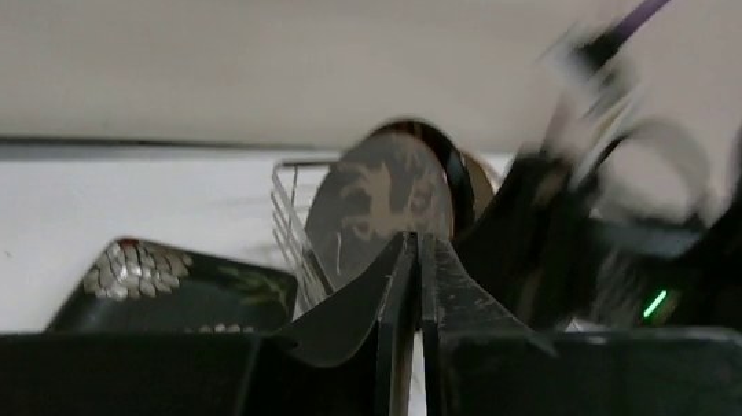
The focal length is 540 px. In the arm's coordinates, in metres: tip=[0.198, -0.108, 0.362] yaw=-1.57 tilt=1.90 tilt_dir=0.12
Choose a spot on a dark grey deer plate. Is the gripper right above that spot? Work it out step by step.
Dark grey deer plate: pixel (381, 195)
Spot straight below the gripper: below the image
Gap right in the image: about 0.017 m
Gap up in the image: about 0.339 m
Image right, in the arm's axes = (cos(yaw), sin(yaw)) = (cos(-1.57), sin(-1.57)) = (0.001, -1.000)
Image up, in the arm's axes = (-sin(yaw), cos(yaw)) = (1.000, 0.001)
Move = gap right * image right + gap up * image up = 0.017 * (0.001, -1.000) + 0.339 * (1.000, 0.001) = (0.339, -0.017) m
New position = tip + move = (0.198, -0.108) + (0.339, -0.017) = (0.537, -0.125) m
Length of the move = sqrt(0.339^2 + (-0.017)^2) = 0.339 m
Lined up (within 0.02 m)? 0.339 >= 0.02, so no
